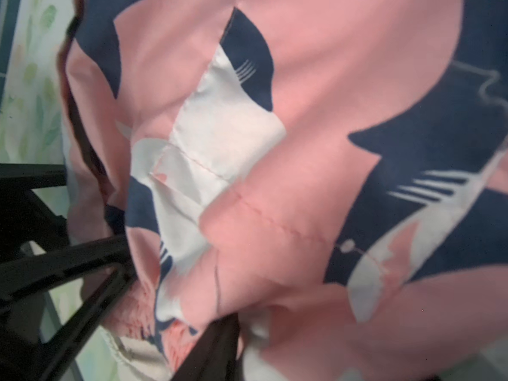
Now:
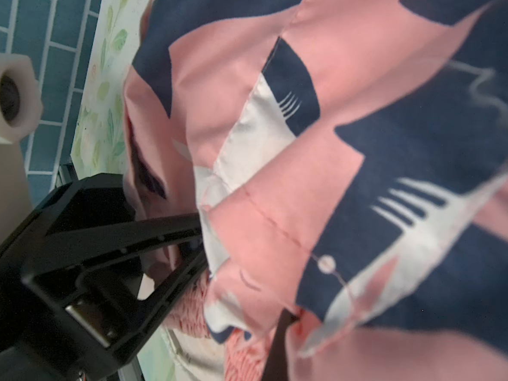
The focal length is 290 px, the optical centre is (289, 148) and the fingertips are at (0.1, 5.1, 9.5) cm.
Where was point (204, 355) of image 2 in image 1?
[147, 349]
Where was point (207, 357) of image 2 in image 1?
[150, 349]
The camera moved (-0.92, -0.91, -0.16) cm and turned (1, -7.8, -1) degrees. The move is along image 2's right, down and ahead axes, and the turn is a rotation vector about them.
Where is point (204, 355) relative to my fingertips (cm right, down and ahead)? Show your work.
Same point in image 1: (147, 349)
Lens distortion: small
Without the rotation = (147, 349) rotated by (-1, 7.8, 1) degrees = (189, 343)
Disparity in x = 189 - 204 = -15 px
Pixels from centre = 189 - 289 = -100 px
Depth = (focal length * move right - pixels from centre * move ahead) / disparity = (290 * (-0.92) - (-100) * (-0.16)) / (-15) = (-266.8 - 16) / (-15) = -282.8 / (-15) = 18.9 cm
Right of the camera: about -5.6 cm
Down from the camera: about 12.6 cm
Offset = (right, down, depth) - fingertips = (-5.6, 12.6, 18.9) - (0.1, 5.1, 9.5) = (-5.7, 7.5, 9.4) cm
Would closing now pinch that exact spot? no
